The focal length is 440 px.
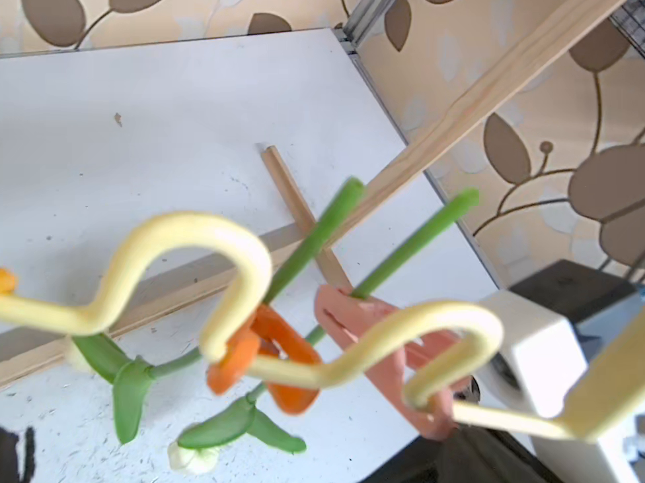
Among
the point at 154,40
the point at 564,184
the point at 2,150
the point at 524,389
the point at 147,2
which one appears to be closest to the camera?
the point at 524,389

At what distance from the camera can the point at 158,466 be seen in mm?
389

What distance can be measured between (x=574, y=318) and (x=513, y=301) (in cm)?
1.7

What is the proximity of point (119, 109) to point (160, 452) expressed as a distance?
365 millimetres

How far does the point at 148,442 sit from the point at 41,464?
0.09m

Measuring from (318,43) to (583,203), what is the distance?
17.81 inches

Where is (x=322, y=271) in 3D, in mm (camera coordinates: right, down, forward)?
(-5, 33, 565)

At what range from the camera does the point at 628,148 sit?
2.105 ft

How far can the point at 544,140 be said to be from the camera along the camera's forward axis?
705mm

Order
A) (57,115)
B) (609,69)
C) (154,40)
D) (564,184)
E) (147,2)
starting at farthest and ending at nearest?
(564,184) → (609,69) → (154,40) → (147,2) → (57,115)

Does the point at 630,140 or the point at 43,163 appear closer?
the point at 43,163

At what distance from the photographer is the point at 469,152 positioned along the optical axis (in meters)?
0.79

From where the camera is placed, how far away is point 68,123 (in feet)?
1.51

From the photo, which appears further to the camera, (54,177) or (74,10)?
(74,10)

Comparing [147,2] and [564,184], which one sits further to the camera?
[564,184]

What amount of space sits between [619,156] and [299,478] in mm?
548

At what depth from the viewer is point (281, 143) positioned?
2.026 ft

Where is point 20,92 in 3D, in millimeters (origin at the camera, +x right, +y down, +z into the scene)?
(-349, -161, 443)

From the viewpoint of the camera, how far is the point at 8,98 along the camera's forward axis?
1.419 ft

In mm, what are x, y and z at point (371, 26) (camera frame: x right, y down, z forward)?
(86, -381, 836)

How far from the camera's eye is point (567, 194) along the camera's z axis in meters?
0.71

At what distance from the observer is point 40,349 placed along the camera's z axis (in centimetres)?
36.7

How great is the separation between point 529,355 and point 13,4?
56.4 cm
